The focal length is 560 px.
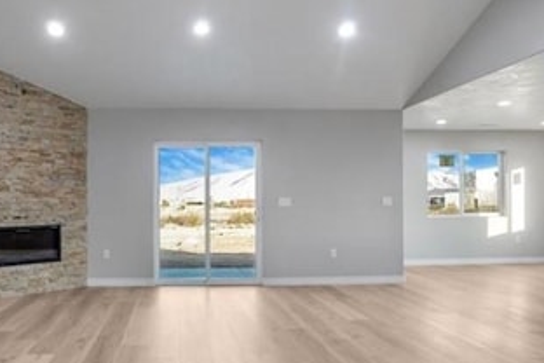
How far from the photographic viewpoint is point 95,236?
24.0 ft

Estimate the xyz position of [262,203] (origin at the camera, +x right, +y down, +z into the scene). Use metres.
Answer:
(-0.16, 0.31, 7.85)

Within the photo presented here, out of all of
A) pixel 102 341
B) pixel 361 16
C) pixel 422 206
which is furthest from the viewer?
pixel 422 206

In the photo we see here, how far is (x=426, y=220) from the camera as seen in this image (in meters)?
10.4

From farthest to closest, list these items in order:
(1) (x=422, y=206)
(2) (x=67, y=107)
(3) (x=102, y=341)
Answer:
(1) (x=422, y=206) → (2) (x=67, y=107) → (3) (x=102, y=341)

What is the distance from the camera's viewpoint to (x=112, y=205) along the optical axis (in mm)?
7385

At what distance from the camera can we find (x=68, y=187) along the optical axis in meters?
7.03

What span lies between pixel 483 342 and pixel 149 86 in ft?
15.0

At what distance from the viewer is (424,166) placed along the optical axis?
10471mm

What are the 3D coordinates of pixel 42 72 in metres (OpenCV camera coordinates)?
(-2.72, -1.30, 6.36)

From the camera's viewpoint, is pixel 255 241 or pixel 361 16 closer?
pixel 361 16

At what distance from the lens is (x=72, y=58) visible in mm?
6120

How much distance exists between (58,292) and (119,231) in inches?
45.7

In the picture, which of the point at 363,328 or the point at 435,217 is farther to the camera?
the point at 435,217

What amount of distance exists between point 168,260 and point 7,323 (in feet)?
9.60

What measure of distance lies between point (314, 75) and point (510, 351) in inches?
148

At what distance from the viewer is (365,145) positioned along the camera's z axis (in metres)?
8.18

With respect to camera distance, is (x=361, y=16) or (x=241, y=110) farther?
(x=241, y=110)

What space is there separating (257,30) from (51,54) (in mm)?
2290

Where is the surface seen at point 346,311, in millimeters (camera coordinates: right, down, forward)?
(745, 1361, 6000)

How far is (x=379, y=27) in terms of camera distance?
6.04m

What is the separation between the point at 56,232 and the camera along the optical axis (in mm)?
6922

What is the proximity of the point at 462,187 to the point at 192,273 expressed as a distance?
5.49 metres
